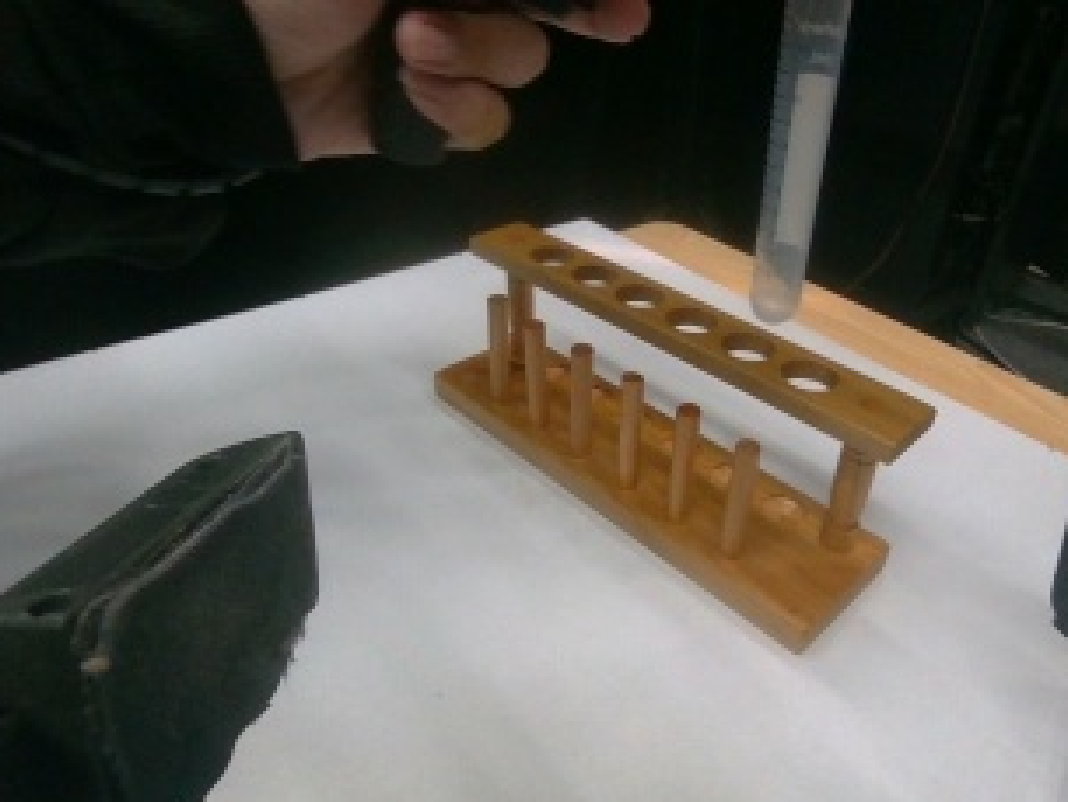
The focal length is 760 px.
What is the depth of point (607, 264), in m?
0.376
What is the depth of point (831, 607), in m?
0.296
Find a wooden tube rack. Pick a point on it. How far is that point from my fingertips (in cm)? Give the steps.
Where the fingertips would meet: pixel (664, 477), depth ≈ 11.2 cm
Wooden tube rack: pixel (772, 548), depth ≈ 32.0 cm
Ahead = object depth − fingertip depth = 32.0 − 11.2 = 20.8 cm
Right of the fingertips ≈ 6.2 cm
Down from the fingertips ≈ 4.5 cm
Straight-line distance = √(ahead² + right² + down²) = √(20.8² + 6.2² + 4.5²) = 22.2 cm
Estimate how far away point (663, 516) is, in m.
0.333
